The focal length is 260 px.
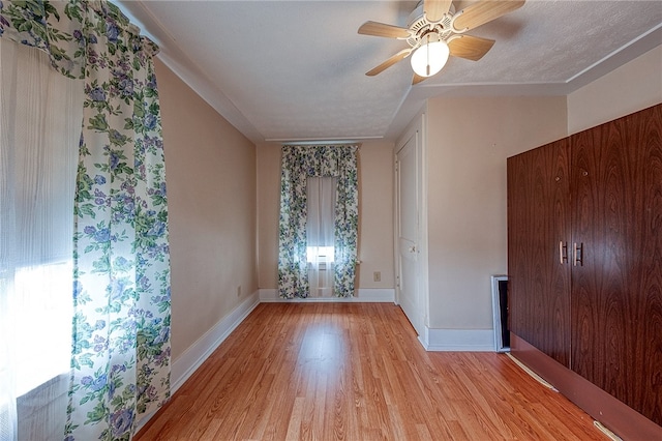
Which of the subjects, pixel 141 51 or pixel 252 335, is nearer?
pixel 141 51

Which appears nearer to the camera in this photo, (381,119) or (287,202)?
(381,119)

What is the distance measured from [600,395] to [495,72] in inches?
89.6

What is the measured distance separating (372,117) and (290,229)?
1.90 metres

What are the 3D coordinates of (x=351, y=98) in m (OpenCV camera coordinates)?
(0.19, -1.12, 2.36)

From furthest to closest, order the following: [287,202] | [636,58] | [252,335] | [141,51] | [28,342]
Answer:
1. [287,202]
2. [252,335]
3. [636,58]
4. [141,51]
5. [28,342]

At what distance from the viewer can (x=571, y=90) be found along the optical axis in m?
2.29

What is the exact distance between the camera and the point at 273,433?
1479 millimetres

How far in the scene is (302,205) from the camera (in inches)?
149

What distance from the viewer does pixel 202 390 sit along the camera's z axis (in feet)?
6.09

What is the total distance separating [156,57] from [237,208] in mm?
1669

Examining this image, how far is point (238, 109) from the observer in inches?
102

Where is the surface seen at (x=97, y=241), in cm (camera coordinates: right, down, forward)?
(-110, 10, 121)

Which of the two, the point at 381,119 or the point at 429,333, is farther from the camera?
the point at 381,119

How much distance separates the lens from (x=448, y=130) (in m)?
2.41

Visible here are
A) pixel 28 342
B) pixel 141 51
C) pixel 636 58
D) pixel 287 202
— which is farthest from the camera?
pixel 287 202

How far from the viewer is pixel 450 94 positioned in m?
2.34

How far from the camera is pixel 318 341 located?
8.51 feet

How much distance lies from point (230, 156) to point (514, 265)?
3039 millimetres

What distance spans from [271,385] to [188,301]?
3.01ft

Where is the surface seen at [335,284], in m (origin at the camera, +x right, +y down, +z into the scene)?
(0.07, 0.93, 3.74)

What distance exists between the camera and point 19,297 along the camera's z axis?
0.98 meters

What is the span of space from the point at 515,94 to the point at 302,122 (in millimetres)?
2120
